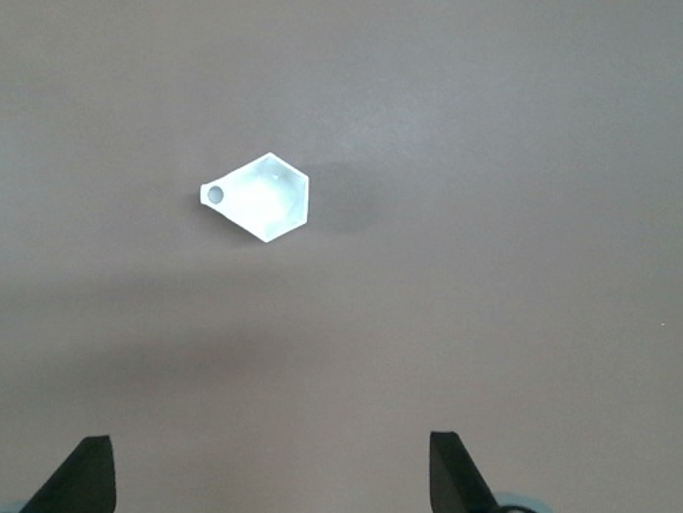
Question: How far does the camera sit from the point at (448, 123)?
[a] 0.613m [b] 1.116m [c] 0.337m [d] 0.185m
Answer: a

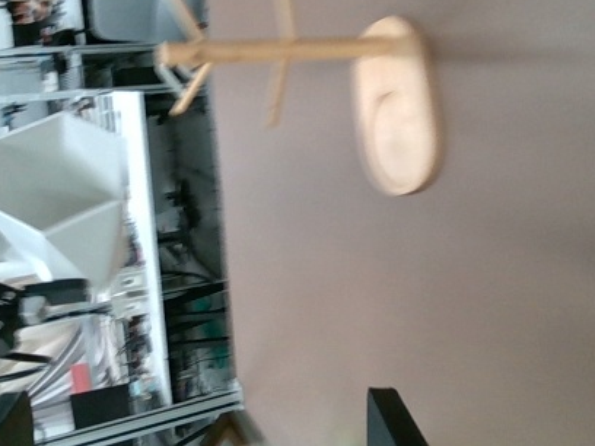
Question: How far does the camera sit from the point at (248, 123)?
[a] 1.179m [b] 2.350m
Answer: a

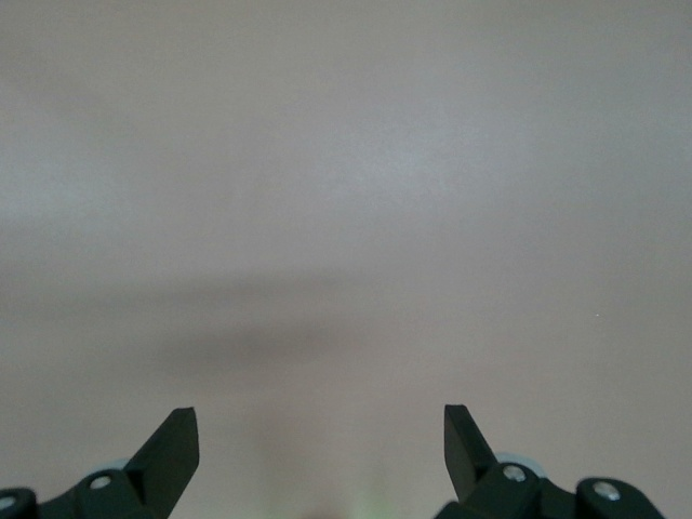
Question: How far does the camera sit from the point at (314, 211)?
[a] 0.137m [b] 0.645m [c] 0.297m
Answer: b

